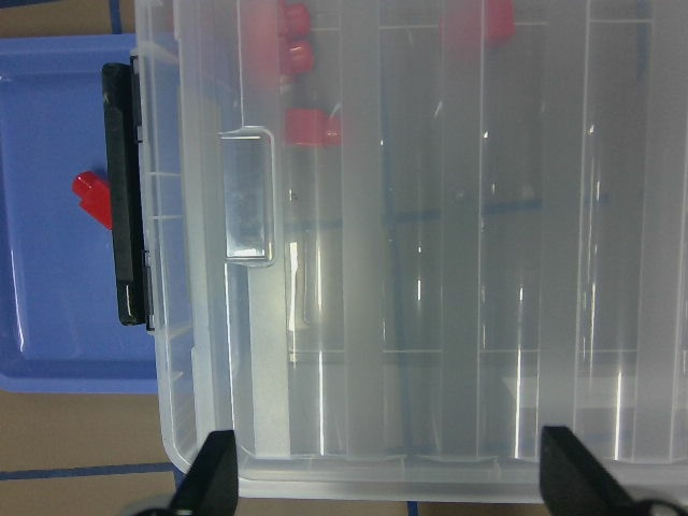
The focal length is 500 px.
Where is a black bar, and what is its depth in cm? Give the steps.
Position in the image: (122, 194)
Endpoints: (117, 64), (132, 325)
Size in pixels = √((132 - 117)² + (325 - 64)²) = 261 px
Actual size ≈ 16.9 cm
Distance = focal length · actual size / size in pixels = 500 · 16.9 / 261 = 32.4 cm
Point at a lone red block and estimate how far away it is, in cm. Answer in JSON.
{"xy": [95, 196], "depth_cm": 44.6}
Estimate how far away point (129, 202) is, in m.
0.328
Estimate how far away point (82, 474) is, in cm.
51.3
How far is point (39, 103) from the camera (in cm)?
46.9
